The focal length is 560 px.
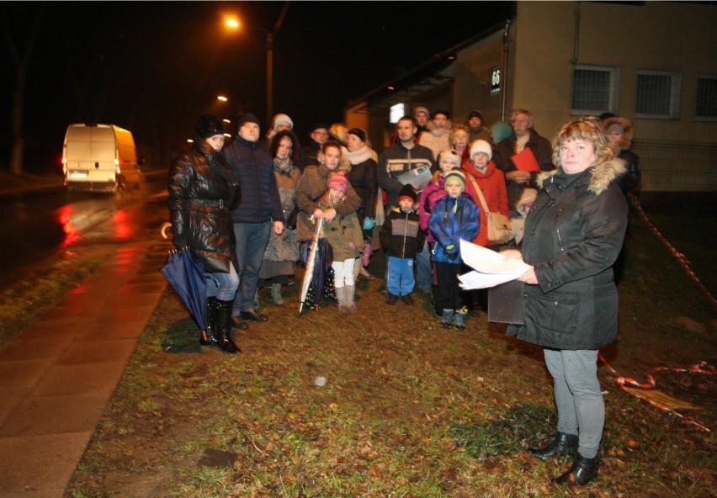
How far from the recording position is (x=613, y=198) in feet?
10.3

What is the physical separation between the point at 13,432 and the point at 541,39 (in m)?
16.5

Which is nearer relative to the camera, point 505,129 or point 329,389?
point 329,389

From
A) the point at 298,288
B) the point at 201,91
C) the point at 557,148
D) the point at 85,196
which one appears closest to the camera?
the point at 557,148

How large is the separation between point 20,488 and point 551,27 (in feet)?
56.2

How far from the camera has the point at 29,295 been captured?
681cm

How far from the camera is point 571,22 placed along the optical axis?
16484 millimetres

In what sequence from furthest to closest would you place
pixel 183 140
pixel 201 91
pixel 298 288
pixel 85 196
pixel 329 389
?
pixel 183 140, pixel 201 91, pixel 85 196, pixel 298 288, pixel 329 389

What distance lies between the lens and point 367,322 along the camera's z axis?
6.45 m

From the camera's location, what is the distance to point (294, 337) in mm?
5746

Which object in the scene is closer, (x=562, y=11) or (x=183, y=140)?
(x=562, y=11)

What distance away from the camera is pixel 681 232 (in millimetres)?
11727

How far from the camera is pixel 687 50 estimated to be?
17672 mm

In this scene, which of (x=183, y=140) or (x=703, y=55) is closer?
(x=703, y=55)

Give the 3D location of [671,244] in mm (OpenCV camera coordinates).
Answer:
(6142, -91, 10922)

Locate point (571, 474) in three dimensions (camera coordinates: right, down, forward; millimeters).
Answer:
(1336, 1416, 3492)

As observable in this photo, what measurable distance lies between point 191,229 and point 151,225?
9.51 m

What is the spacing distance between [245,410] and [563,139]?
2.87 m

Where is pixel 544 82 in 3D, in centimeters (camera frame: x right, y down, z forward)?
(550, -495, 1652)

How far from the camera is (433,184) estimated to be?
669 centimetres

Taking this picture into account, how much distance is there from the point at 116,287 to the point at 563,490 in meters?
6.13

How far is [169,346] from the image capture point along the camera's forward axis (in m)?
5.31

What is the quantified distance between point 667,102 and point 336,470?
61.4 feet
